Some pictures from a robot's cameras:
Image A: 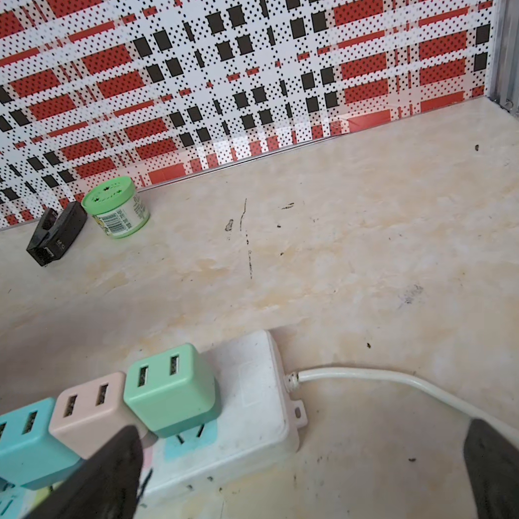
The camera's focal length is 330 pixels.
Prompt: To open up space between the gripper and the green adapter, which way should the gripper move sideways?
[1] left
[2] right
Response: 2

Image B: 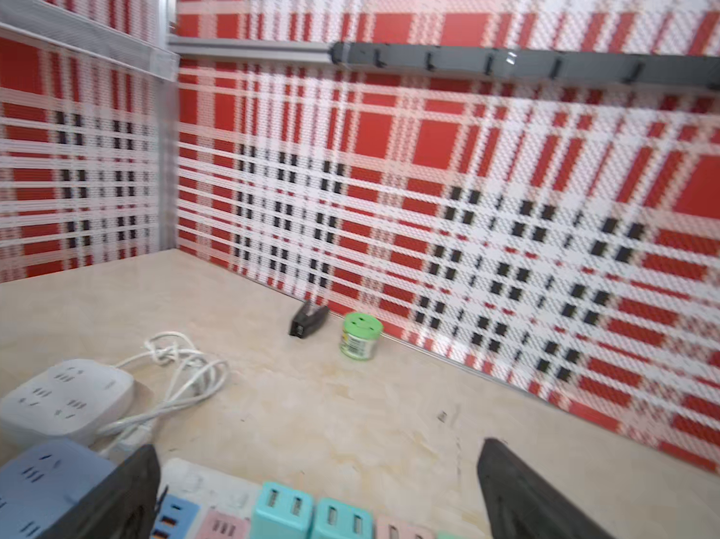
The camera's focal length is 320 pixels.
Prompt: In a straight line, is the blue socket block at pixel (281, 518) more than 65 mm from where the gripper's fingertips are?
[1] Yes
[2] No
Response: 1

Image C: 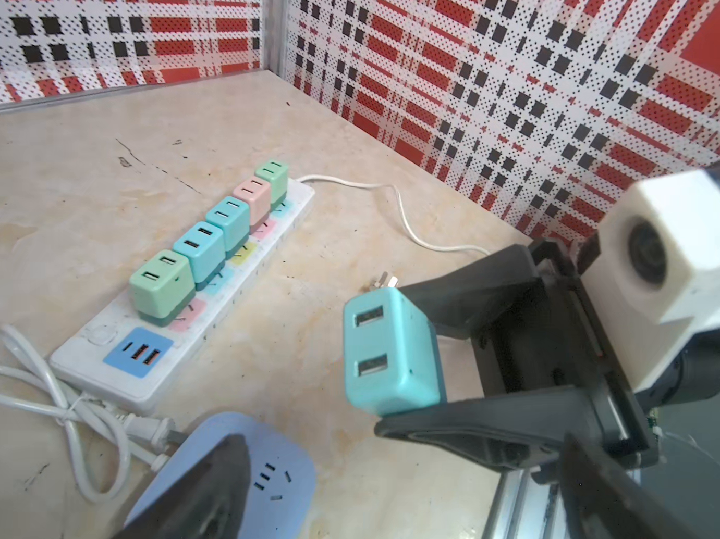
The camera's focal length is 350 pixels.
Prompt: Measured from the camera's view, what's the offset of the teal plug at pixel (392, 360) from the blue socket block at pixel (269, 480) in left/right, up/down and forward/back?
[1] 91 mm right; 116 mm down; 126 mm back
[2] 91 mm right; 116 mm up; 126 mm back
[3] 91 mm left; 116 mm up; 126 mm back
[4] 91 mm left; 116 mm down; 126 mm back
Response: 2

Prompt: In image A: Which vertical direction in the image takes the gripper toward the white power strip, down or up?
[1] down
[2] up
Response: 1

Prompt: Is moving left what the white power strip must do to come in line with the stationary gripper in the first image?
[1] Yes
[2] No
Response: 2

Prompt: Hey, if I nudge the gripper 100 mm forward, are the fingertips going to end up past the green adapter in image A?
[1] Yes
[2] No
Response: 1

